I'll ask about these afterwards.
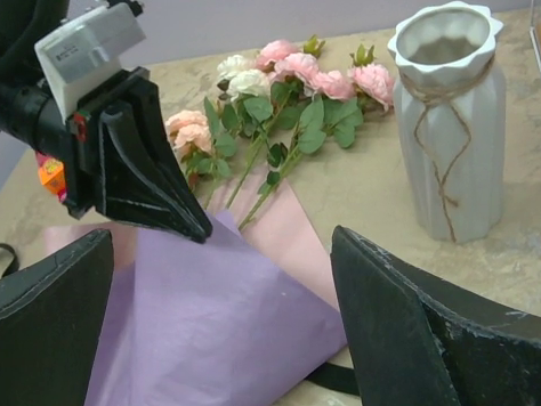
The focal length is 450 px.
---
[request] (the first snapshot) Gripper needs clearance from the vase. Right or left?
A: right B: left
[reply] B
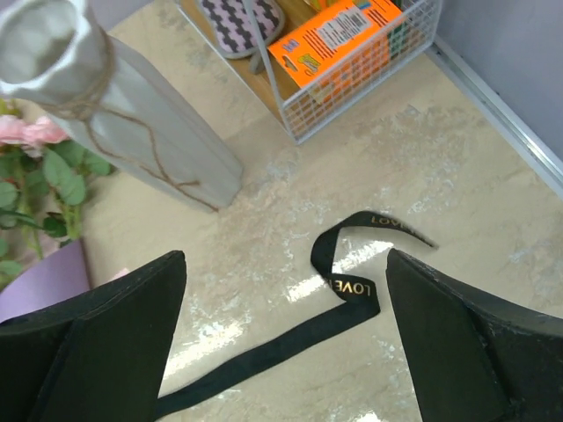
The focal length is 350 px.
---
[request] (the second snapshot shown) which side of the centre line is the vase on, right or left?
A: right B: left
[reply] B
